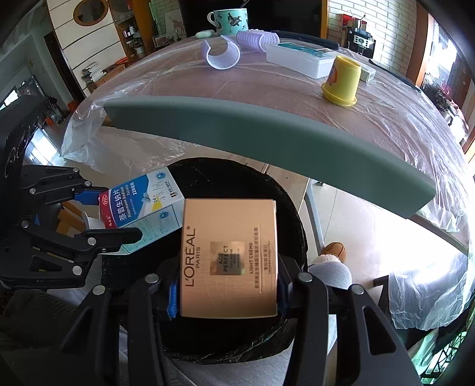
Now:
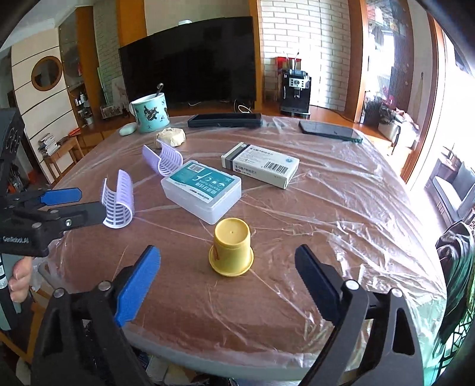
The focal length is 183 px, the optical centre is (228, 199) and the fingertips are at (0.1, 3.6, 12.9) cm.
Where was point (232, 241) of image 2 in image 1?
[349, 64]
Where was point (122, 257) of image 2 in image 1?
[225, 84]
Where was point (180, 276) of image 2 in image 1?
[295, 96]
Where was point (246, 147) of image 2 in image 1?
[332, 51]
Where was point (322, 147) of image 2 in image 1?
[390, 78]
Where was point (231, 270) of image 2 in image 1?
[343, 97]
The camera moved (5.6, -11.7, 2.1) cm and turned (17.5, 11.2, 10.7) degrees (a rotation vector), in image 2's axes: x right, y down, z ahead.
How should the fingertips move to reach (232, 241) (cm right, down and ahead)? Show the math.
Same point in image 1: (349, 64)
Lens distortion: too large to triangulate
Depth: about 11.8 cm
Right of the camera = (x - centre x) * depth / focal length = (232 - 228) * 11.8 / 183 = 0.3 cm
Down from the camera = (y - centre y) * depth / focal length = (241 - 199) * 11.8 / 183 = 2.7 cm
Offset = (right, down, depth) - fingertips = (0.3, 2.7, 11.8) - (0.1, 3.6, 12.9) = (0.2, -0.9, -1.1) cm
Would the fingertips close on that exact spot? maybe
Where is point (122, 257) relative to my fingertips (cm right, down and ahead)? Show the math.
Same point in image 1: (225, 84)
Lens distortion: too large to triangulate
Depth: about 15.6 cm
Right of the camera: about -10.8 cm
Down from the camera: about 5.8 cm
Offset = (right, down, depth) - fingertips = (-10.8, 5.8, 15.6) - (0.1, 3.6, 12.9) = (-10.9, 2.2, 2.7) cm
Would the fingertips close on that exact spot? no
